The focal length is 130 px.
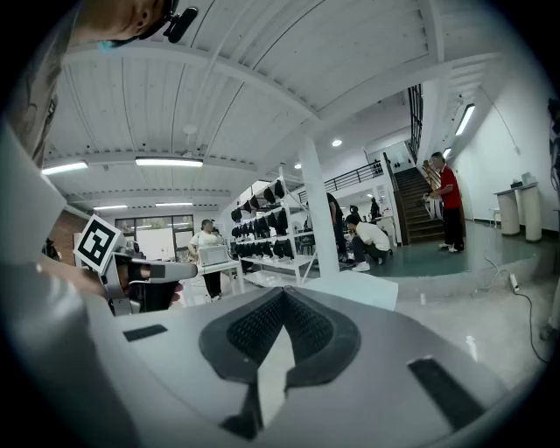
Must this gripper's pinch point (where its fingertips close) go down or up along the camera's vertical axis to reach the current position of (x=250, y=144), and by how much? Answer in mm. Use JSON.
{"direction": "up", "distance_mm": 1626}

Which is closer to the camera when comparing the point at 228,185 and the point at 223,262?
the point at 223,262

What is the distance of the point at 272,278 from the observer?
9.136ft

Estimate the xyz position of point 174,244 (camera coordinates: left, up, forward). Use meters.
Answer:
(4.744, -0.923, 4.862)

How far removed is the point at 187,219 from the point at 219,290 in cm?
440.4

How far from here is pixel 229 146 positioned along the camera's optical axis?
232.2 cm

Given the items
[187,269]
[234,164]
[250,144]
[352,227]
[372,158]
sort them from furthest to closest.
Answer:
1. [372,158]
2. [234,164]
3. [250,144]
4. [352,227]
5. [187,269]

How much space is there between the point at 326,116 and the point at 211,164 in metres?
2.39

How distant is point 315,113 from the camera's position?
5.441 ft

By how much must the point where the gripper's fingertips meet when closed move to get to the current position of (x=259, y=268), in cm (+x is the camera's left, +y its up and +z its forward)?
(70.0, -128.6, 373.9)

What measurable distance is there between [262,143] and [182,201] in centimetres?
380.7

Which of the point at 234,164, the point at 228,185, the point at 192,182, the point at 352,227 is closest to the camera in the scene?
the point at 352,227

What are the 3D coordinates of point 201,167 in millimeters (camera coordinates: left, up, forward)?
(1940, 1335, 2760)

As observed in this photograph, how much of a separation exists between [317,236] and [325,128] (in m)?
1.75

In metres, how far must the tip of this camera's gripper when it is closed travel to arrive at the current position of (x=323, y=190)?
2.04

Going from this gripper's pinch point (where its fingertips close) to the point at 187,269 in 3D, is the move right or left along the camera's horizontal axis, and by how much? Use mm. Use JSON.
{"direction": "left", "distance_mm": 142}

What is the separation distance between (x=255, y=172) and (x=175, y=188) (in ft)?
8.63

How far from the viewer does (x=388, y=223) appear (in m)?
2.62

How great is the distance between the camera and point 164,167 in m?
2.29

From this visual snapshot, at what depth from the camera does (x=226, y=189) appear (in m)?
4.39

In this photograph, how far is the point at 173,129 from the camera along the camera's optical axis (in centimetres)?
147.8

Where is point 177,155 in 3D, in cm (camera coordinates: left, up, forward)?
(208.5, 134.5, 205.2)

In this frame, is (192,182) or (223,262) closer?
(223,262)

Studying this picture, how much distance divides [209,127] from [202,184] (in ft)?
7.53

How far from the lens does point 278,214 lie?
5.908 ft

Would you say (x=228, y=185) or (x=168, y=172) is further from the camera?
(x=228, y=185)

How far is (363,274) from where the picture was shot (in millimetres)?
884
